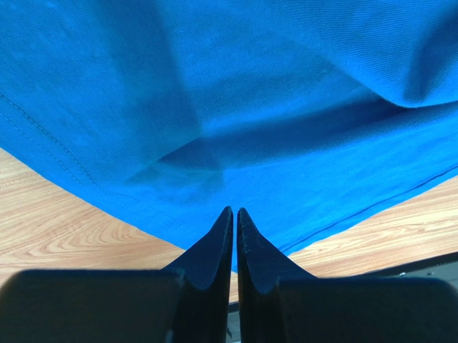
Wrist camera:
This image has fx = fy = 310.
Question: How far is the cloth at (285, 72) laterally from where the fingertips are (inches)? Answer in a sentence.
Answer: The TCP must translate sideways to align with the cloth at (285, 72), by 0.7in to the right.

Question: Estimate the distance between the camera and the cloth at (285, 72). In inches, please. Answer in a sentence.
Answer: The cloth at (285, 72) is at a depth of 4.6in.

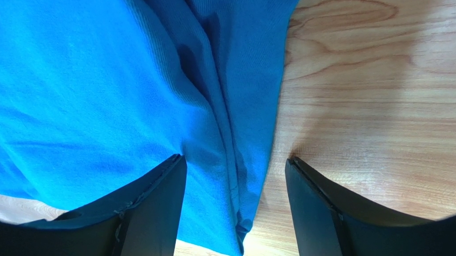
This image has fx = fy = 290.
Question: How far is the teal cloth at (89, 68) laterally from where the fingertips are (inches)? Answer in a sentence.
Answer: The TCP must translate sideways to align with the teal cloth at (89, 68), by 2.6in to the left.

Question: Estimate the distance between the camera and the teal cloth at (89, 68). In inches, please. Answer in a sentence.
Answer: The teal cloth at (89, 68) is at a depth of 5.1in.

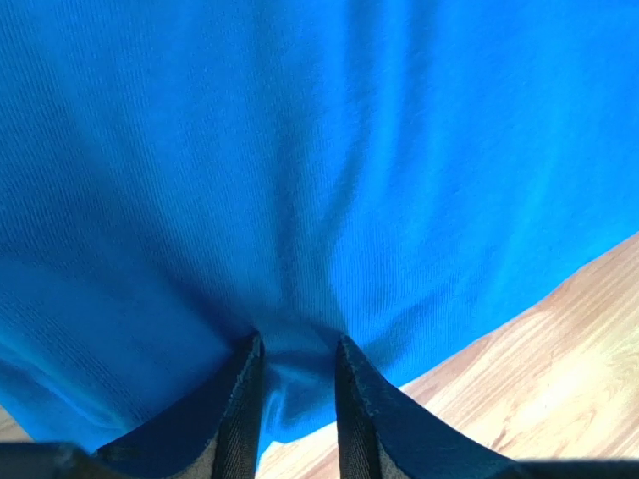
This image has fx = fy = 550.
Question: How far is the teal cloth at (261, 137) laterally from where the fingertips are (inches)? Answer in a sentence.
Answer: The TCP must translate sideways to align with the teal cloth at (261, 137), by 0.4in to the left.

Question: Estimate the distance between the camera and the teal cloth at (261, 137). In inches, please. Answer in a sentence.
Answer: The teal cloth at (261, 137) is at a depth of 5.2in.

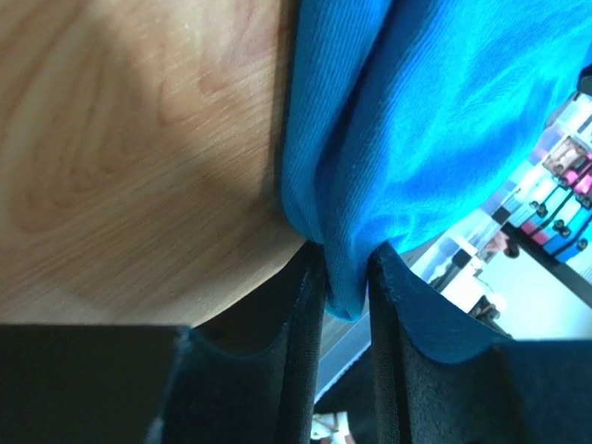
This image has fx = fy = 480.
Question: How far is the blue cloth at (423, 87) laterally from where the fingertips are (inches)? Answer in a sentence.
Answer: The TCP must translate sideways to align with the blue cloth at (423, 87), by 0.6in to the right.

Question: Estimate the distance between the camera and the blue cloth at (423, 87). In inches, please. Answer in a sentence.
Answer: The blue cloth at (423, 87) is at a depth of 3.5in.

